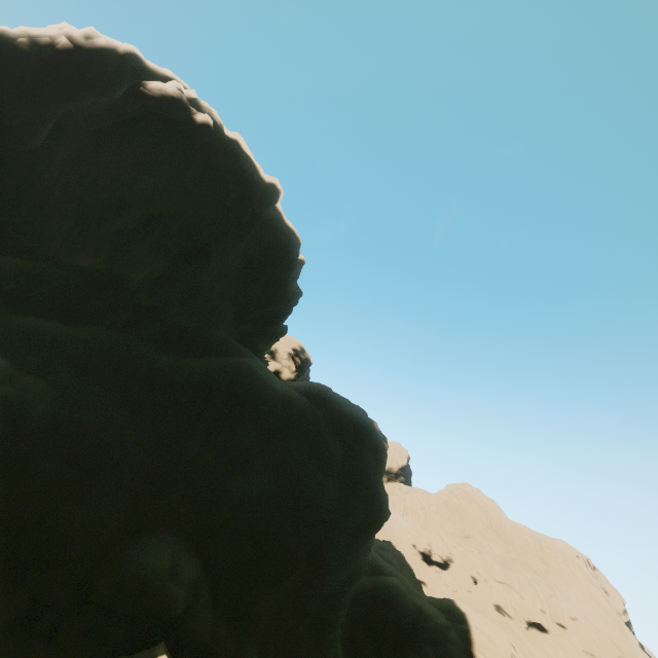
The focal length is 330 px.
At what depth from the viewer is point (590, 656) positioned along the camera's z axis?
47219 millimetres

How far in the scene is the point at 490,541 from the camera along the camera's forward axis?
2603 inches

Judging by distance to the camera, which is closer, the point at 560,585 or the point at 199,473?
the point at 199,473

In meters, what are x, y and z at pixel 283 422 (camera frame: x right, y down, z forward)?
(-3.74, 7.61, 26.92)

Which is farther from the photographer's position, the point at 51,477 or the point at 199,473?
the point at 199,473

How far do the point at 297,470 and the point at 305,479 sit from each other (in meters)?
0.88

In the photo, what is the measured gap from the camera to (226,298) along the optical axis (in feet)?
102

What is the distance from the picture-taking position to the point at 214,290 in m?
29.3

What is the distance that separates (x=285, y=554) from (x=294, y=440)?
7494mm

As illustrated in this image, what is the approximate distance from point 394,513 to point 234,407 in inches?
2444

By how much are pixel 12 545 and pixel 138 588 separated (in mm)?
5303

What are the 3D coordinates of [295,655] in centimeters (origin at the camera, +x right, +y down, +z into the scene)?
(-202, 1975, 1991)

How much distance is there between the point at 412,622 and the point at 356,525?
12.3 metres

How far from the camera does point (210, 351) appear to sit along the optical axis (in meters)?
29.4

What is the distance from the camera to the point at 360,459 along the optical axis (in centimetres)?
2727

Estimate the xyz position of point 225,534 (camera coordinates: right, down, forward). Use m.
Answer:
(-6.19, 12.28, 19.70)

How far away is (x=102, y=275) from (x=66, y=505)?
16.6 metres

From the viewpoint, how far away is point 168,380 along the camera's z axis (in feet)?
77.6

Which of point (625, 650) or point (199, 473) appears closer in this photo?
point (199, 473)

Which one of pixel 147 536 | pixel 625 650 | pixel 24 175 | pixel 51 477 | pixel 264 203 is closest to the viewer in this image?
pixel 51 477

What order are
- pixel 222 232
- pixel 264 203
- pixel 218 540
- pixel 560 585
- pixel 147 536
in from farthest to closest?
pixel 560 585
pixel 264 203
pixel 222 232
pixel 218 540
pixel 147 536

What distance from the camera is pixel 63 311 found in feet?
72.1

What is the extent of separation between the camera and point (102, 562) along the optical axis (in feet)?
50.0
